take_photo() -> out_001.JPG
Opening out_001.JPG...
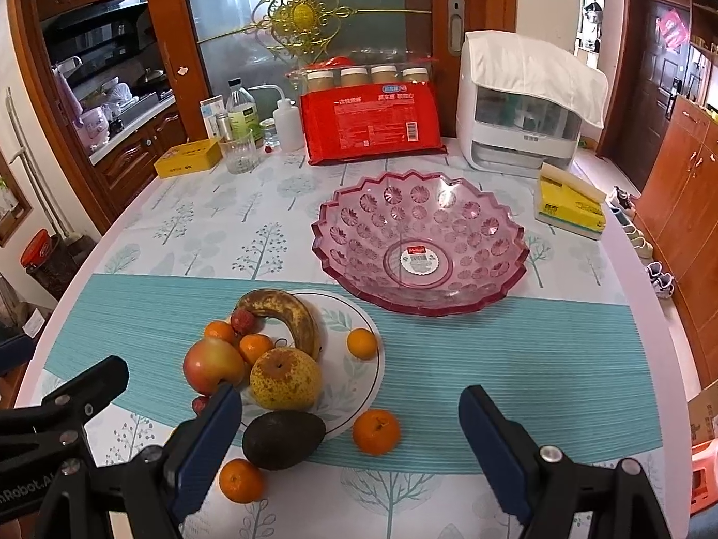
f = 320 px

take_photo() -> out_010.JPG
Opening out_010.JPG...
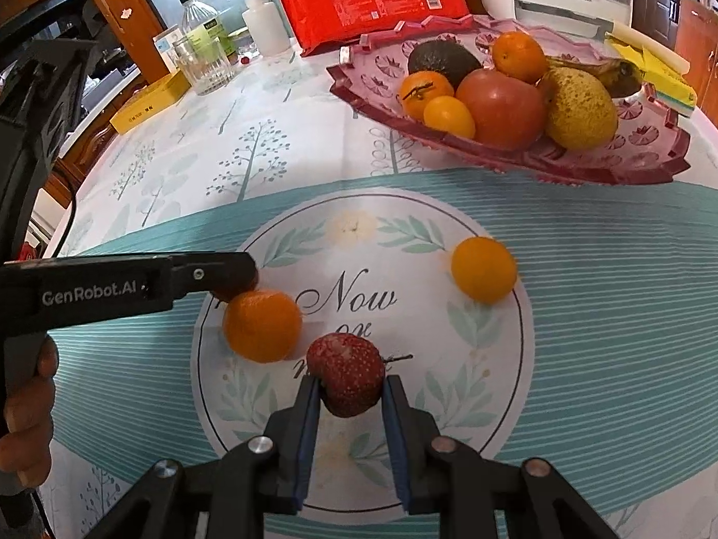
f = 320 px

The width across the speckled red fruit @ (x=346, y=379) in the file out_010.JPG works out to 25 mm.
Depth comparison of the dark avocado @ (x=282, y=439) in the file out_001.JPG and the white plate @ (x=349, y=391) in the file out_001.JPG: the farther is the white plate.
